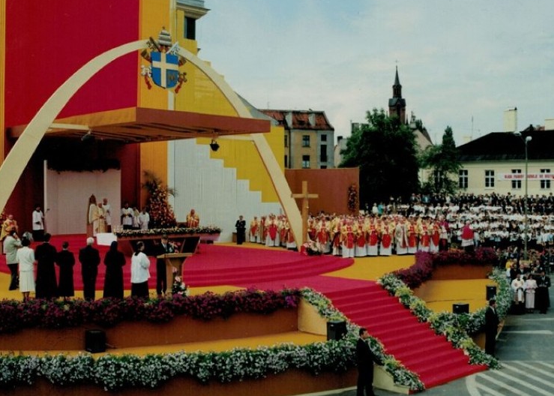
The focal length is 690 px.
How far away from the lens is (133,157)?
2880 centimetres

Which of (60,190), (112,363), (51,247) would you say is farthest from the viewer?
(60,190)

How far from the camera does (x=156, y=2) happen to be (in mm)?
28675

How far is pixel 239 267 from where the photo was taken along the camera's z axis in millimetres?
19720

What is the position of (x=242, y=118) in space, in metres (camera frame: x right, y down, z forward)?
(-1.06, -2.44, 21.19)

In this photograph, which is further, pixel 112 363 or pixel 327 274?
pixel 327 274

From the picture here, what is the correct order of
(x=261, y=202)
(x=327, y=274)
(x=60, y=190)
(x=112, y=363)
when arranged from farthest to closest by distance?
(x=261, y=202) > (x=60, y=190) > (x=327, y=274) > (x=112, y=363)

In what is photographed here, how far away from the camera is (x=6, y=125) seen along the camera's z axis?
975 inches

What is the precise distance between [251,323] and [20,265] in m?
5.23

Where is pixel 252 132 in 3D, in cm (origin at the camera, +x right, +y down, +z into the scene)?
(-78, -207, 2168)

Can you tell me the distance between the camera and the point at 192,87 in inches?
1245

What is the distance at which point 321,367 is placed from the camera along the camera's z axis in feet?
45.0

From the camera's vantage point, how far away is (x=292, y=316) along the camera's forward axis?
1598 centimetres

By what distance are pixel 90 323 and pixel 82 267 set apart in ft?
6.43

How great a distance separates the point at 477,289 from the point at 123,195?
14516 millimetres

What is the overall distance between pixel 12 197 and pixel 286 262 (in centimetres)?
1076

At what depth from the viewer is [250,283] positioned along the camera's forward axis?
19007 millimetres

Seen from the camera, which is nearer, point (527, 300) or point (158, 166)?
point (527, 300)

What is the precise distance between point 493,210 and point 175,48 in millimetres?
25718

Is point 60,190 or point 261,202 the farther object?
point 261,202

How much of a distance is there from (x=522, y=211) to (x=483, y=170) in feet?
50.8

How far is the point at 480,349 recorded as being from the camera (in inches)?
639

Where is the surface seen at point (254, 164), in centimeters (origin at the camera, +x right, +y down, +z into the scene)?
(-110, -163, 3351)
